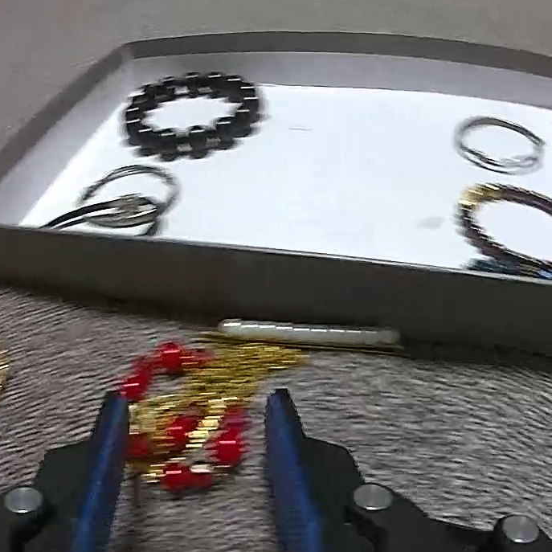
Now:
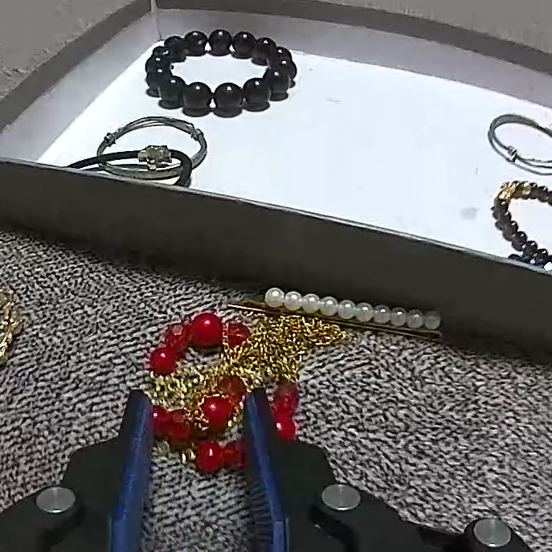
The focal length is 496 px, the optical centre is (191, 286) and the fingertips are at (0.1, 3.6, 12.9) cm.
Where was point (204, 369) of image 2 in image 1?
[169, 397]
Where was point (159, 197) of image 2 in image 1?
[130, 246]
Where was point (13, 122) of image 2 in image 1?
out of view
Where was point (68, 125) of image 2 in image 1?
[52, 180]
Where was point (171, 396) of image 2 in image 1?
[138, 422]
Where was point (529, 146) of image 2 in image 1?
[499, 147]
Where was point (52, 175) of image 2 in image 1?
[32, 235]
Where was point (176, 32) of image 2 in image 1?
[150, 80]
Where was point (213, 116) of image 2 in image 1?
[185, 159]
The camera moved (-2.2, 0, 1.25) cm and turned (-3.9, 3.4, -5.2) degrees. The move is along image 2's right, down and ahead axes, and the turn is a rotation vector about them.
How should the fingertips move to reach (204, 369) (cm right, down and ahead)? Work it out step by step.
In image 1: (169, 397)
Lens distortion: small
Without the rotation = (169, 397) rotated by (3.9, -3.4, 5.2) degrees = (131, 359)
Disparity in x = 131 − 204 = -73 px
Pixels from centre = 131 − 191 = -60 px
Depth = (focal length × move right − pixels from centre × move ahead) / disparity = (496 × (-2.2) − (-60) × 1.25) / (-73) = (-1091.2 − (-75)) / (-73) = -1016.2 / (-73) = 13.9 cm
Right of the camera = (x − centre x) × depth / focal length = (204 − 191) × 13.9 / 496 = 0.4 cm
Down from the camera = (y − centre y) × depth / focal length = (369 − 286) × 13.9 / 496 = 2.3 cm
Offset = (right, down, depth) − fingertips = (0.4, 2.3, 13.9) − (0.1, 3.6, 12.9) = (0.3, -1.3, 1.0) cm
Between the fingers? maybe
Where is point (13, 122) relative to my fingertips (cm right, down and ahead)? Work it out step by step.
In image 1: out of view, so can't triangulate
Estimated depth ≈ 19.7 cm
Right of the camera ≈ -7.8 cm
Down from the camera ≈ -7.1 cm
Offset = (right, down, depth) − fingertips = (-7.8, -7.1, 19.7) − (0.1, 3.6, 12.9) = (-7.9, -10.7, 6.8) cm
Between the fingers? no
